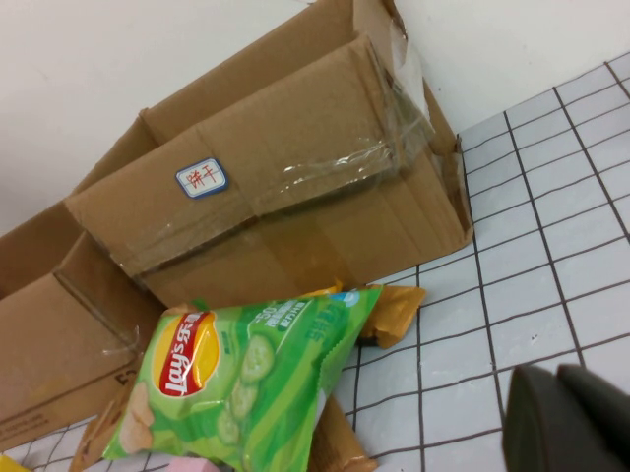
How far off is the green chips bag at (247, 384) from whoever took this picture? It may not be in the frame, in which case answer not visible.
Approximately 0.358 m
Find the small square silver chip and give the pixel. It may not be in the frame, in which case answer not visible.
not visible
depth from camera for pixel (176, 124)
Approximately 0.593 m
